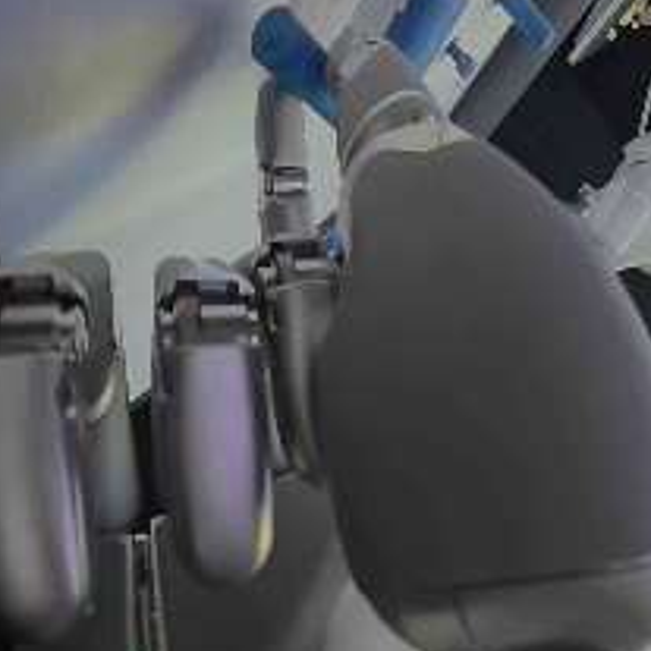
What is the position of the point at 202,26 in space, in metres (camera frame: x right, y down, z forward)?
(-0.038, -0.069, 0.110)

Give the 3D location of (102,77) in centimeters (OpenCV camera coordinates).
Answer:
(-6.3, -5.1, 9.9)

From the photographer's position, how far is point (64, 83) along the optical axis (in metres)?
0.091

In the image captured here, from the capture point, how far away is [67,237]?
13.9 centimetres

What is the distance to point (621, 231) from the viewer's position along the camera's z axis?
0.297 m

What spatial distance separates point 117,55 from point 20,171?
0.130 ft

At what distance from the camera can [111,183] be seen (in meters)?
0.135

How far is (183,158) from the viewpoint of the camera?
155mm

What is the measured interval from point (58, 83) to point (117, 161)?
40 millimetres

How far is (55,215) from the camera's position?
0.125 m

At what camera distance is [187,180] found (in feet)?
0.553

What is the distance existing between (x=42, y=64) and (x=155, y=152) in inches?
2.30

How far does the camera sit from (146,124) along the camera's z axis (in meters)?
0.126

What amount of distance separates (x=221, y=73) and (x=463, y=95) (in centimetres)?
34.1

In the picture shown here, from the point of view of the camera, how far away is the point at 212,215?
0.209 m

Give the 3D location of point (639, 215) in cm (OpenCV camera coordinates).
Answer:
(26.1, -6.3, 28.4)
